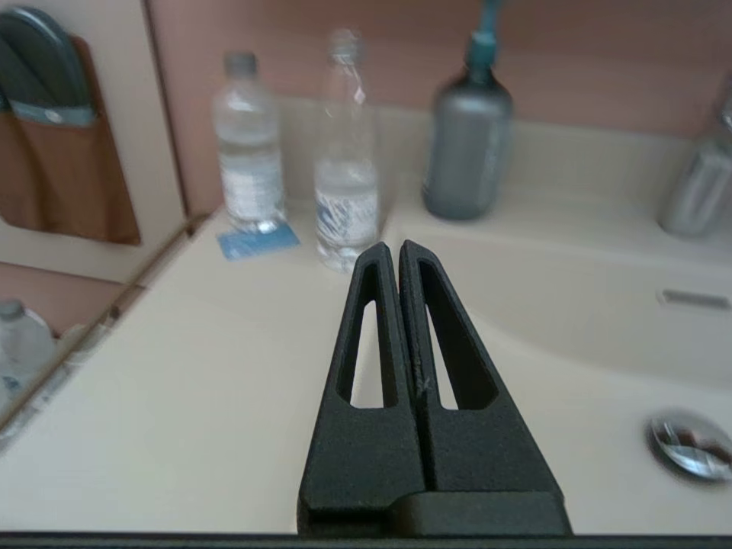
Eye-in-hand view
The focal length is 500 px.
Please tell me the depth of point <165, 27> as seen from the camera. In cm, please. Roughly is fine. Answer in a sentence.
Point <165, 27> sits about 54 cm away.
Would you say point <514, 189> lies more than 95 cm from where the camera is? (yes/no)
no
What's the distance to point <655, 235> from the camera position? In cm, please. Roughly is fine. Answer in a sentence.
Point <655, 235> sits about 49 cm away.
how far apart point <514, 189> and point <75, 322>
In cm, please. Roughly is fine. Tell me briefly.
approx 80 cm
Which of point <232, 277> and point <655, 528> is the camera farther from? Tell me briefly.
Farther: point <232, 277>
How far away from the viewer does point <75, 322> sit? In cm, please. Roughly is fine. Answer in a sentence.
I'd estimate 89 cm.
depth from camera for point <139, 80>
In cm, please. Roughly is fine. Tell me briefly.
Maybe 57 cm.
